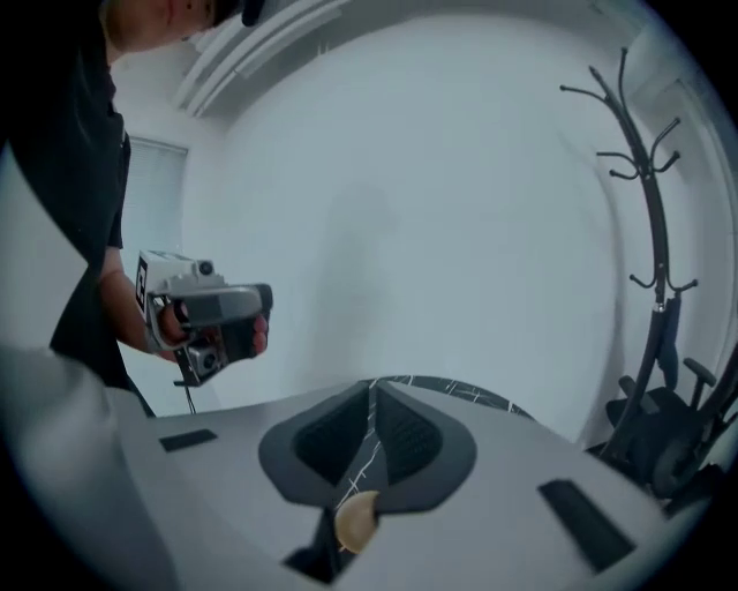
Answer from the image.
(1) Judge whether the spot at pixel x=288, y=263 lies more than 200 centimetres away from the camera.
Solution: No.
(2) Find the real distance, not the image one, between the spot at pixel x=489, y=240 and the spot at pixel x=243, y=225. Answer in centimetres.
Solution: 117.5 centimetres.
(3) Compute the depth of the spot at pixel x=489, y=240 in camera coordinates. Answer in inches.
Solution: 20.1 inches.
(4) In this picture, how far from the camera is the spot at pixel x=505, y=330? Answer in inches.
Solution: 21.0 inches.
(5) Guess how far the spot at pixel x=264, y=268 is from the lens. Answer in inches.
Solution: 31.3 inches.
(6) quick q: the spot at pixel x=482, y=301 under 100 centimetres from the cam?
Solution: Yes.
